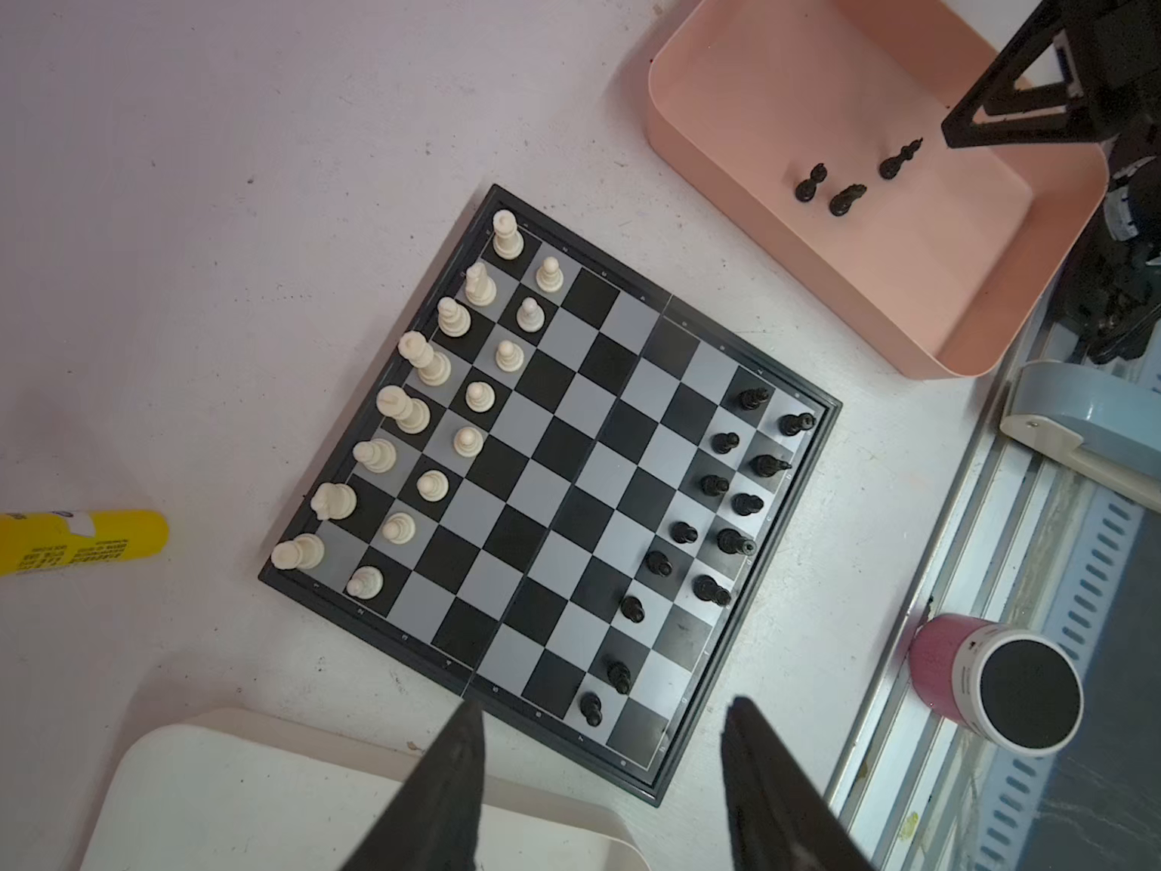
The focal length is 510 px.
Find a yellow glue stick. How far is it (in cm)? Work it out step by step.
Pixel: (39, 546)
Edges: (34, 513), (42, 569)
Span in the image = √((42 - 34)² + (569 - 513)²) = 57 px
Physical span ≈ 2.3 cm
Depth = focal length · physical span / span in the image = 510 · 2.3 / 57 = 20.6 cm
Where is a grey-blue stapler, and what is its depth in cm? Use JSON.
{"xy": [1157, 448], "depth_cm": 29.3}
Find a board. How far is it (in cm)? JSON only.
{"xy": [553, 486], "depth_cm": 29.3}
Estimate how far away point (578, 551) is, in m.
0.29
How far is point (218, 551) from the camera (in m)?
0.29
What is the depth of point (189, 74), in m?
0.31
